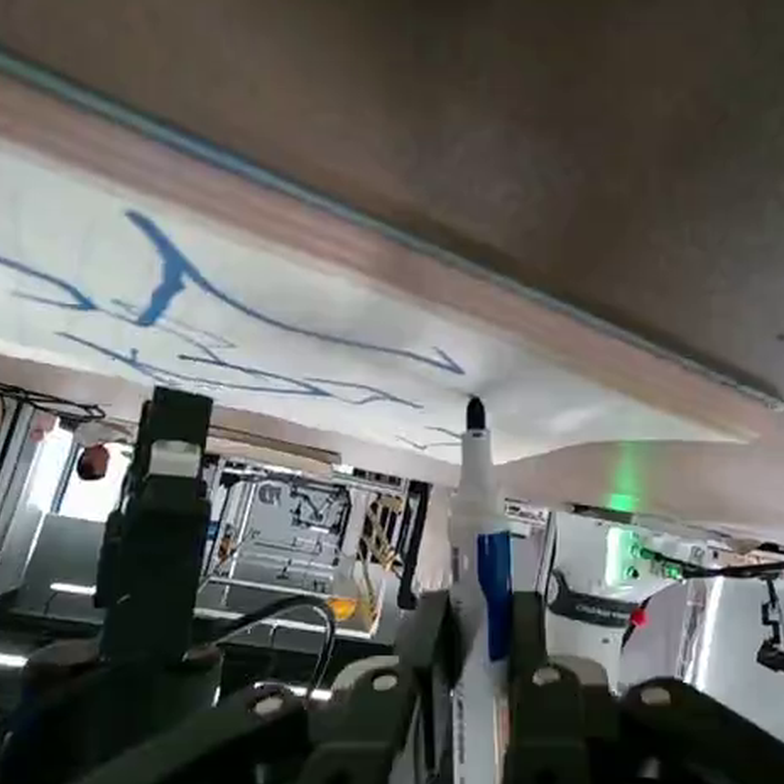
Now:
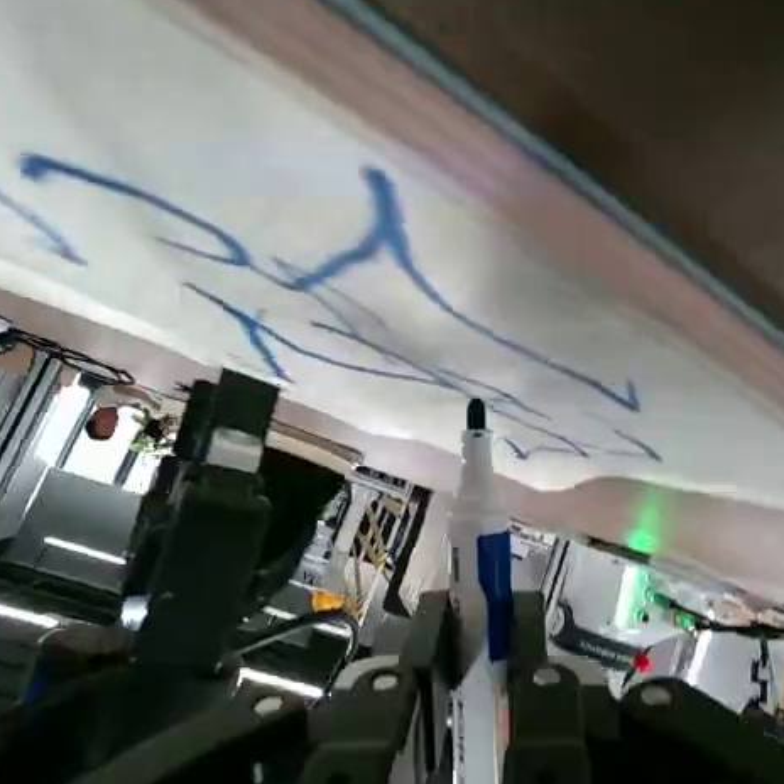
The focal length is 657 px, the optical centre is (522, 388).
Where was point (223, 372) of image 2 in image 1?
[157, 390]
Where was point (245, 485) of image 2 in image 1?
[190, 490]
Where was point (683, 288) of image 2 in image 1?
[415, 263]
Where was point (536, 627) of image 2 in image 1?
on the gripper
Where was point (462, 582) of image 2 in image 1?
moved
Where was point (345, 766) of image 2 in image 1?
on the gripper
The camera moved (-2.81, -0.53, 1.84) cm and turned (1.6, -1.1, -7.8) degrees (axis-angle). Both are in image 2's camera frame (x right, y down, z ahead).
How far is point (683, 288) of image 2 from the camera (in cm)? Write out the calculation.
Same point in image 1: (415, 263)
Lens distortion: small
Corrected for the turn = (415, 263) rotated by (-1.6, 1.1, 7.8) degrees = (445, 270)
Parallax in x = 445 − 683 = -238 px
Pixels from centre = 445 − 522 = -77 px
Depth = (focal length × move right − pixels from centre × move ahead) / parallax = (657 × (-2.81) − (-77) × 1.84) / (-238) = (-1846.17 − (-141.68)) / (-238) = -1704.49 / (-238) = 7.2 cm
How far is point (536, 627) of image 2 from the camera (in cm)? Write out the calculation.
Same point in image 1: it moves with the camera, so can't triangulate
Depth by eye ≈ 12.7 cm
